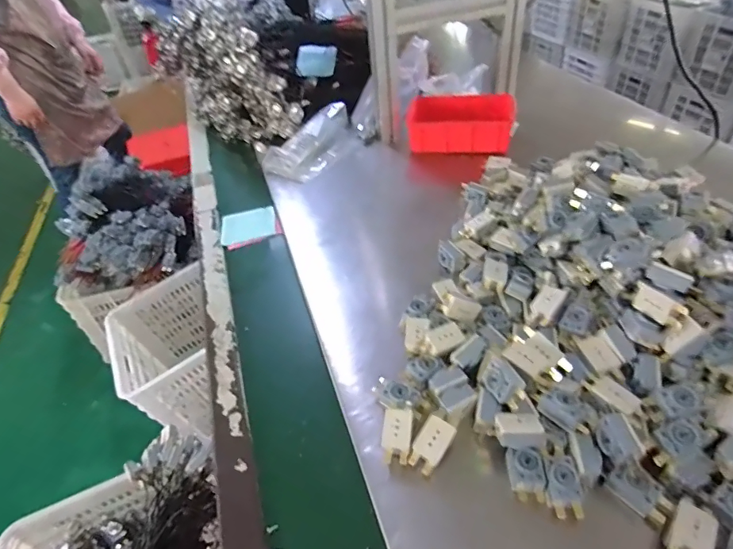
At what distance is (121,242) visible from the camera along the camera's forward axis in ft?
4.41

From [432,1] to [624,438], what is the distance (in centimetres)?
77.1

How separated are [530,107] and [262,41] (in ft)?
3.02

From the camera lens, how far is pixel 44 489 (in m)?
1.43

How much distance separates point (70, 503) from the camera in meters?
0.94

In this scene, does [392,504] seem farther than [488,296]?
No

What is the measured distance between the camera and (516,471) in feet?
1.31

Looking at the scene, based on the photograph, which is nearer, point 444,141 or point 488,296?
point 488,296

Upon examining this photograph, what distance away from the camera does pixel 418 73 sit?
103.5 centimetres

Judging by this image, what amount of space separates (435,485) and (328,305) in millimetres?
859

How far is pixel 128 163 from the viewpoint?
151.4 centimetres

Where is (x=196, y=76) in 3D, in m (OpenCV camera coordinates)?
(-0.442, -0.514, 1.170)

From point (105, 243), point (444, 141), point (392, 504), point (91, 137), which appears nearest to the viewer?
point (392, 504)

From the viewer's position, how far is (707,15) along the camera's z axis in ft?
6.82

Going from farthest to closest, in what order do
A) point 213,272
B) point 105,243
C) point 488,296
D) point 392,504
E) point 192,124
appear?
point 105,243, point 192,124, point 213,272, point 488,296, point 392,504

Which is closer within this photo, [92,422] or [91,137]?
[92,422]

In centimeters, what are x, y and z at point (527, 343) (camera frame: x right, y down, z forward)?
(17.0, 7.3, 47.4)

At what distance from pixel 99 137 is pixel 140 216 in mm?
884

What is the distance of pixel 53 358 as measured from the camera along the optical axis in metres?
1.69

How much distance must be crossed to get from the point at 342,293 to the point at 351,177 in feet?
1.09

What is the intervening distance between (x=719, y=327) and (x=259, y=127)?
2.926 ft

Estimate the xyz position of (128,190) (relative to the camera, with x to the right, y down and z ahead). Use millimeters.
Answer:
(-746, -263, 1416)

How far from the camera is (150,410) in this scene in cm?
115.5
